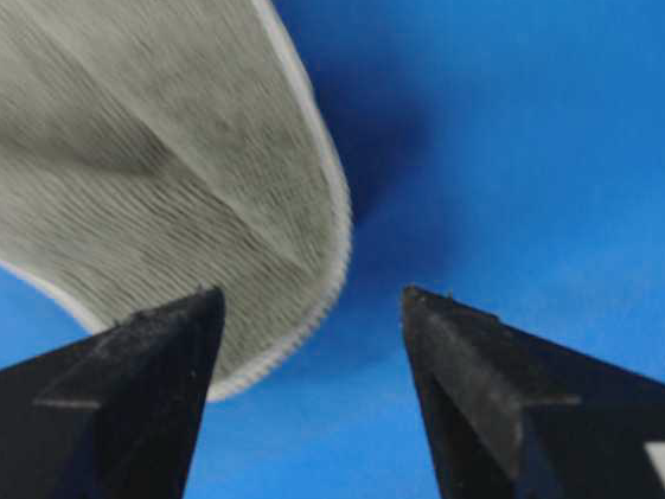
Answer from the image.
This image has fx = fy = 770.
**Question:** What's the z-distance of the point at (359, 418) from the camera?
**Answer:** 23.1 cm.

**Question:** At what distance from the camera does the point at (632, 108) appear?
**Answer:** 22.6 cm.

**Question:** Camera-to-point at (267, 452) range?
**Answer:** 23.3 cm.

**Question:** Roughly how far is the point at (285, 138) from the point at (267, 452) in the actual scene?
**Answer:** 9.5 cm.

**Question:** Quick check: how far is the point at (632, 108) from the point at (178, 240)?
**Answer:** 13.6 cm.

**Question:** What depth would a depth sensor at the camera report for the point at (285, 138)?
**Answer:** 20.9 cm.

**Question:** Work out how far the point at (178, 240) is from the camera's viewpoint.
**Answer:** 21.3 cm.

**Question:** What distance is the point at (426, 171) from the camera at?
**Answer:** 23.0 cm.

